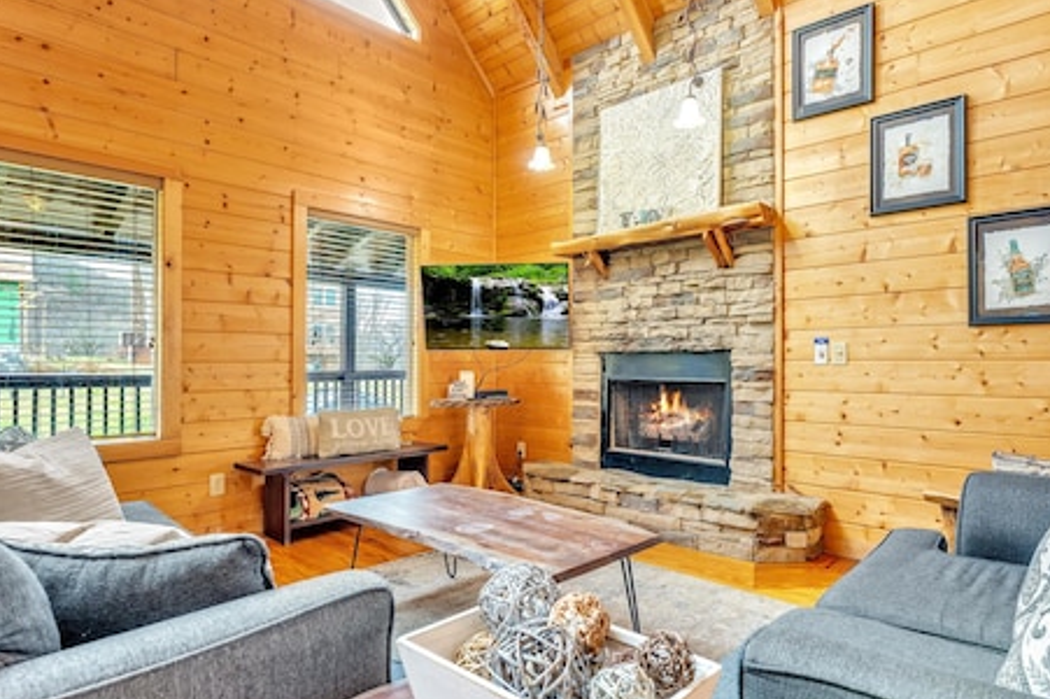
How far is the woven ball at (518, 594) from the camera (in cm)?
84.4
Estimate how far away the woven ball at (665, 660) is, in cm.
74.0
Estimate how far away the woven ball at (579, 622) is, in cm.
81.8
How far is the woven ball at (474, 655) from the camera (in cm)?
82.2
